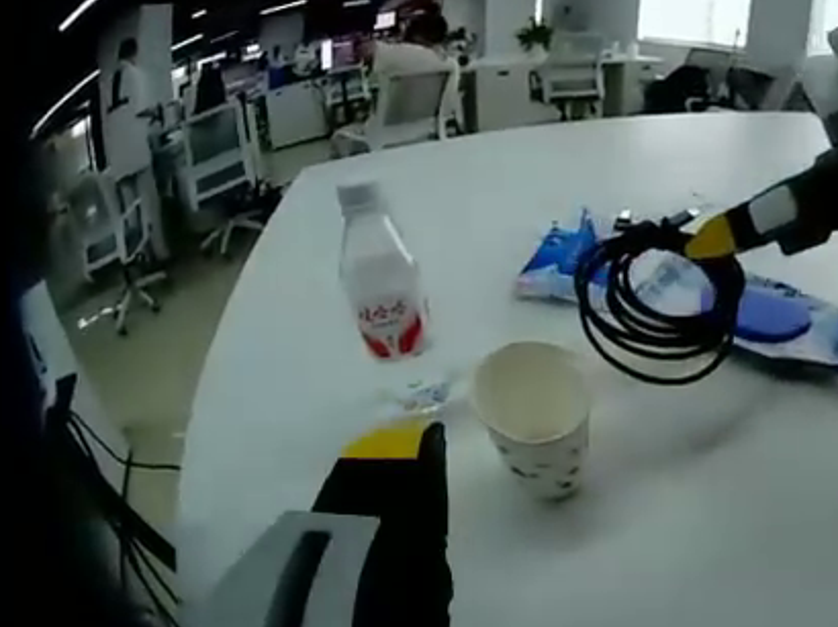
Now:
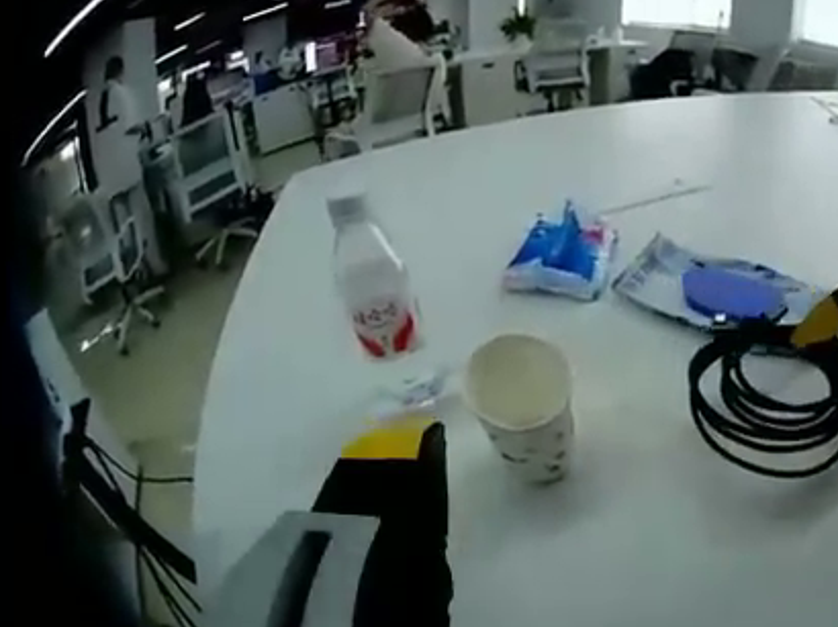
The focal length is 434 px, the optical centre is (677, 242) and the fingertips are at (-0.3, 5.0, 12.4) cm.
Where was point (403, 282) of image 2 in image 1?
[414, 279]
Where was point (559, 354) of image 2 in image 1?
[573, 366]
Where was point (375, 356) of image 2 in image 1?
[379, 356]
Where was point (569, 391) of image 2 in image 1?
[584, 406]
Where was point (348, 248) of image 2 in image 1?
[357, 240]
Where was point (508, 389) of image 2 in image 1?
[519, 399]
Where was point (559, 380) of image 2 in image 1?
[573, 394]
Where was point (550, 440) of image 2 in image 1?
[564, 455]
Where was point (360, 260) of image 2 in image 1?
[370, 254]
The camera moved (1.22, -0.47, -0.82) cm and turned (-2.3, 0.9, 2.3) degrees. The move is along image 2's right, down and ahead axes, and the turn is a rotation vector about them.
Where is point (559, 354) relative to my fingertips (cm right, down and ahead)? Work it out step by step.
Same point in image 1: (573, 366)
Lens distortion: too large to triangulate
Depth: about 24.1 cm
Right of the camera: about -6.9 cm
Down from the camera: about 6.5 cm
Offset = (right, down, depth) - fingertips = (-6.9, 6.5, 24.1) - (-0.3, 5.0, 12.4) = (-6.6, 1.5, 11.7) cm
Between the fingers? no
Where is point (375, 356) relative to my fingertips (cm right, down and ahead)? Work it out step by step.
Same point in image 1: (379, 356)
Lens distortion: too large to triangulate
Depth: about 23.5 cm
Right of the camera: about -20.6 cm
Down from the camera: about 7.7 cm
Offset = (right, down, depth) - fingertips = (-20.6, 7.7, 23.5) - (-0.3, 5.0, 12.4) = (-20.3, 2.7, 11.1) cm
Between the fingers? no
